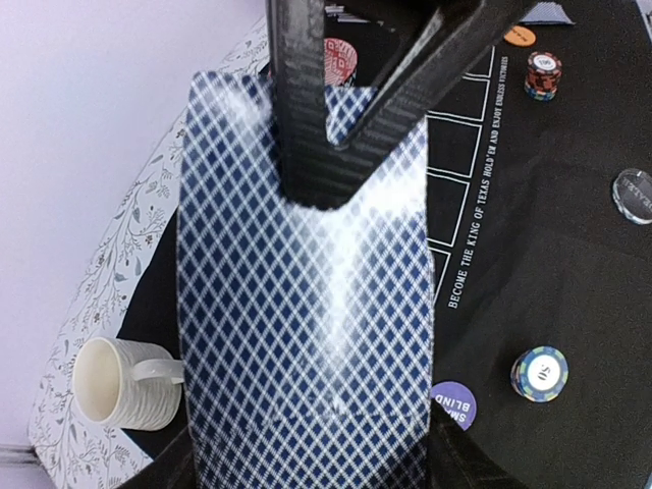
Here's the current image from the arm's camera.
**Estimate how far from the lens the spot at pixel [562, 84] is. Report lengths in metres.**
0.326 metres.

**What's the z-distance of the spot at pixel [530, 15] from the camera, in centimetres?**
37.7 centimetres.

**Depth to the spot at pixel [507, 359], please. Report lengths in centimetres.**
24.8 centimetres.

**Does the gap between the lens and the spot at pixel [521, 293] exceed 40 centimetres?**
No.

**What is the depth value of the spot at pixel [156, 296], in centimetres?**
39.0 centimetres.

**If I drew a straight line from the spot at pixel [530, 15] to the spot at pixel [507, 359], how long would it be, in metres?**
0.476 metres.

